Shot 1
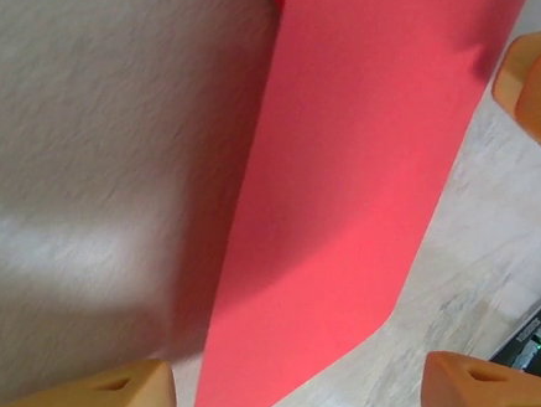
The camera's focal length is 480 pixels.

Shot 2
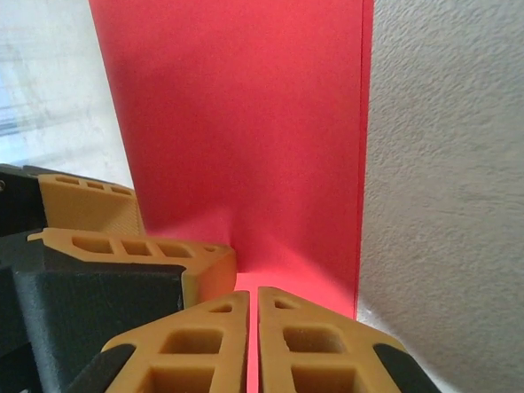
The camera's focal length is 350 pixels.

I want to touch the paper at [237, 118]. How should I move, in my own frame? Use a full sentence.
To touch the paper at [237, 118], the robot must shift its gripper 0.6 centimeters to the left, 4.2 centimeters up and 3.1 centimeters forward.
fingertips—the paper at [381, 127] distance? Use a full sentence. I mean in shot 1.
The gap between the jaw tips and the paper at [381, 127] is about 6.0 centimeters.
